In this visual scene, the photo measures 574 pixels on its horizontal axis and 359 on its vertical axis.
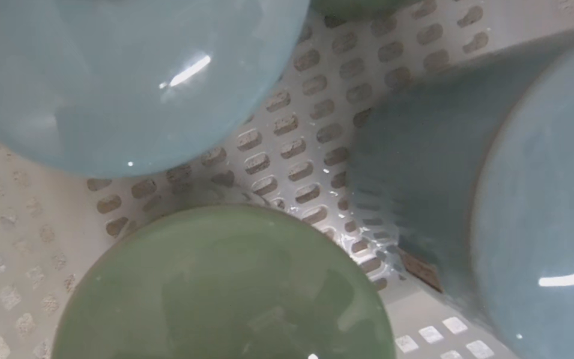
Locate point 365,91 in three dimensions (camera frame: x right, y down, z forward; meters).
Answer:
(0.029, -0.032, 0.175)

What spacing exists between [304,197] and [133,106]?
0.113 m

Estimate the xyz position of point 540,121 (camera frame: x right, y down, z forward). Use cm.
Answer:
(5.1, -1.1, 9.8)

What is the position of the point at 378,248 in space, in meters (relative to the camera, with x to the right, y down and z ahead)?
(0.035, 0.027, 0.170)

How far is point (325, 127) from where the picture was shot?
0.173 metres

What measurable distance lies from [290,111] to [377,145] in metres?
0.037

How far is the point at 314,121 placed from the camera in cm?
17.2

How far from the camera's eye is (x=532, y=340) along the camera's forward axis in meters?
0.103

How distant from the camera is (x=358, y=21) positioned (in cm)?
16.9

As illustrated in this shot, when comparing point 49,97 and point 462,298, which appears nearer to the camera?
point 49,97

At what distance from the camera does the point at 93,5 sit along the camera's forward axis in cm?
6.4

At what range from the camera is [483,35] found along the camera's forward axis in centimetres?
18.2

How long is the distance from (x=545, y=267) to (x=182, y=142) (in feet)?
0.274

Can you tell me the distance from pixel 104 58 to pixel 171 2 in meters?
0.014

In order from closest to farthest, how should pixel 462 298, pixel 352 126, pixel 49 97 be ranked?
pixel 49 97 < pixel 462 298 < pixel 352 126

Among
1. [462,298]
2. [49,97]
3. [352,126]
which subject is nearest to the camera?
[49,97]

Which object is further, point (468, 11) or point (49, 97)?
point (468, 11)

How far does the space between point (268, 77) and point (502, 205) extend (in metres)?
0.061

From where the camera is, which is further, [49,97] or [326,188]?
[326,188]

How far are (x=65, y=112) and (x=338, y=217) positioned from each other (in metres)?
0.131

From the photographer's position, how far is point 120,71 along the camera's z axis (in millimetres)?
67

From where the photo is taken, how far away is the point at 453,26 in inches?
7.05

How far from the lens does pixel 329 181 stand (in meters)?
0.177
